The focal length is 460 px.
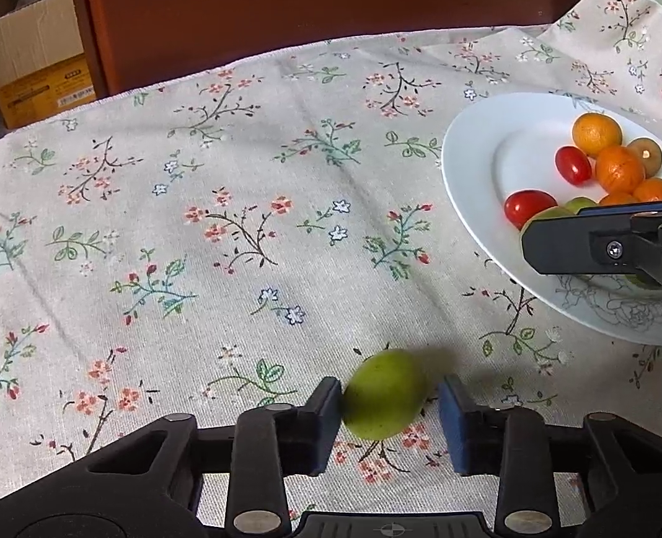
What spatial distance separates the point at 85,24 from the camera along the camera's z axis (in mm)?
261

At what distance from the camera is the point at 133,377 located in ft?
0.578

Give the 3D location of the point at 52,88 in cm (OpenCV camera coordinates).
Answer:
(-29.8, -18.6, 39.7)

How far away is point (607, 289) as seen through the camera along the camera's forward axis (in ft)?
0.648

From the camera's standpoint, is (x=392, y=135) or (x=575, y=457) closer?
(x=575, y=457)

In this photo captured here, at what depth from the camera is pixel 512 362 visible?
0.183 meters

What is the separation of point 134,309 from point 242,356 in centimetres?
5.7

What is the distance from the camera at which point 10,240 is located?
219 mm

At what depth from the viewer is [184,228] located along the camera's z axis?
225mm

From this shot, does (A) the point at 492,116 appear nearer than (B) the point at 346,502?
No

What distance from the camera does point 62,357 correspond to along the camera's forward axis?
17.9 cm

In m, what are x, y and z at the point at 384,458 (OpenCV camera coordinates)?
(0.018, 0.070, 0.160)

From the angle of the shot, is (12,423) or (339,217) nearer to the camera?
(12,423)

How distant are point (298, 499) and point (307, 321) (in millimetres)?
74

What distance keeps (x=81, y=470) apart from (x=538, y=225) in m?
0.141

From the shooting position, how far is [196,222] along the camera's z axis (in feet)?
0.750

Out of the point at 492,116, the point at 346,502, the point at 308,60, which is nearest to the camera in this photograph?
the point at 346,502

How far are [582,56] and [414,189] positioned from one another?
0.906 feet

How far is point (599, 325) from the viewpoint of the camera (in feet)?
0.579

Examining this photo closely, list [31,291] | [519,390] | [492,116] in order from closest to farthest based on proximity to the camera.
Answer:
[519,390] < [31,291] < [492,116]

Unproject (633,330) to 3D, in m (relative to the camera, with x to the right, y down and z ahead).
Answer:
(0.135, 0.028, 0.175)

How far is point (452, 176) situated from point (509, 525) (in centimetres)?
19.8

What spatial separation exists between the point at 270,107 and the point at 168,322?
0.159m
